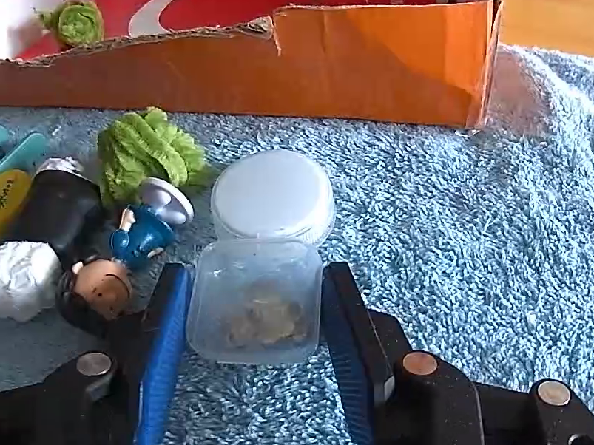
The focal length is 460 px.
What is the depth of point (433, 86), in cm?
15.1
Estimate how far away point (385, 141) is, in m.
0.17
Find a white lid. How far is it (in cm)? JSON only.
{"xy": [273, 196], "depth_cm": 14.0}
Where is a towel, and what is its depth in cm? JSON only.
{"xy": [589, 244], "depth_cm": 11.5}
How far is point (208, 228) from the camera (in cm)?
14.8
